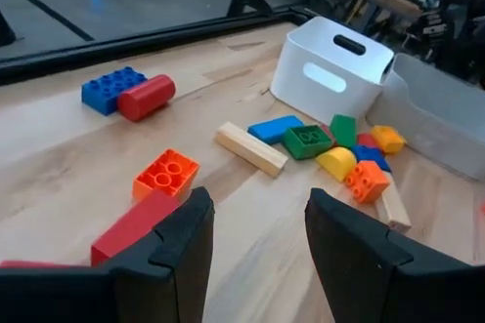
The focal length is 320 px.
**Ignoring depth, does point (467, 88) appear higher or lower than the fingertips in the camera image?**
higher

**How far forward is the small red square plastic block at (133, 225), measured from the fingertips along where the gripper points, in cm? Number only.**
7.8

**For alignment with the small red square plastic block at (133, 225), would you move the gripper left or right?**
left

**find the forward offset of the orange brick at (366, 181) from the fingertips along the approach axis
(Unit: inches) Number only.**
7.7

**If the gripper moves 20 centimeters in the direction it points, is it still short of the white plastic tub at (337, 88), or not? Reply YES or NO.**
YES

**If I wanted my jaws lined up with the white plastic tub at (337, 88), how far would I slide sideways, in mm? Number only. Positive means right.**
+127

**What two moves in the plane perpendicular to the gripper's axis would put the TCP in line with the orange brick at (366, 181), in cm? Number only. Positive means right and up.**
+12.9, -8.4

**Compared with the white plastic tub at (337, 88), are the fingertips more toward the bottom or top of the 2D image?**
bottom

